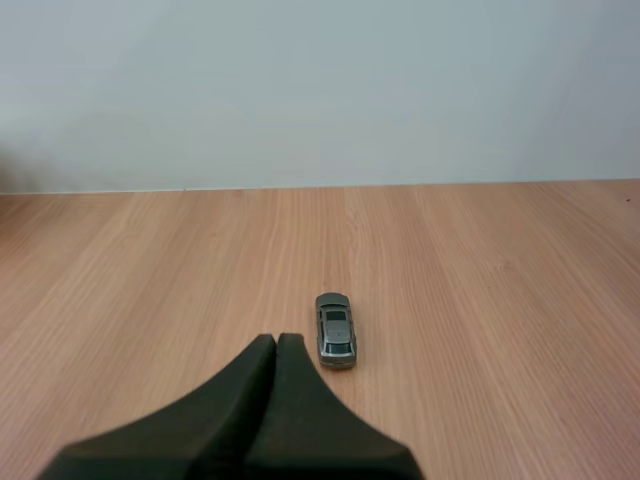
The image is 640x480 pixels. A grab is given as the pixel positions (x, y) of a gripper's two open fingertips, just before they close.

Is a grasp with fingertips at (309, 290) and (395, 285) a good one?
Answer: No

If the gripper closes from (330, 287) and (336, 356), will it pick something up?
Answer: No

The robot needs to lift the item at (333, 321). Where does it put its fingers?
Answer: [[304, 333], [367, 328]]

